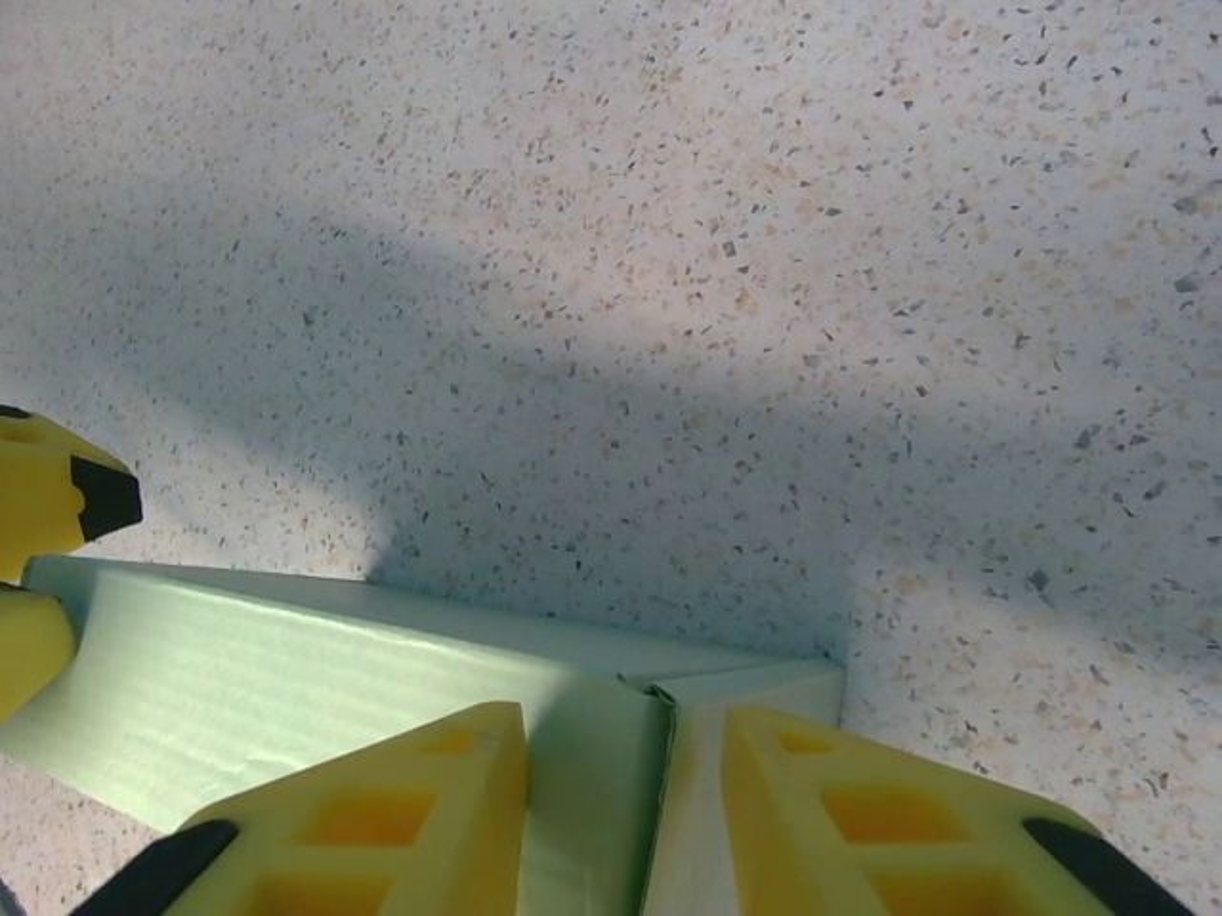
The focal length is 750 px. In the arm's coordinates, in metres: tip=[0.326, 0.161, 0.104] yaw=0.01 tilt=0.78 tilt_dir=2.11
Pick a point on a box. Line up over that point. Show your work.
Box: pixel (214, 682)
Spot straight below the gripper: (624, 743)
Error right in the image ≈ -0.076 m
Error up in the image ≈ 0.005 m
Image right, in the arm's axes = (cos(yaw), sin(yaw)) = (cos(0.01), sin(0.01)) = (1.000, 0.010)
Image up, in the arm's axes = (-sin(yaw), cos(yaw)) = (-0.010, 1.000)
Move = error right × image right + error up × image up = -0.076 × (1.000, 0.010) + 0.005 × (-0.010, 1.000) = (-0.076, 0.004) m
Goal = tip + move = (0.326, 0.161) + (-0.076, 0.004) = (0.250, 0.165) m
Distance to move = √((-0.076)² + 0.004²) = 0.076 m
Lined up to begin with (within 0.02 m)? 0.076 ≥ 0.02, so no
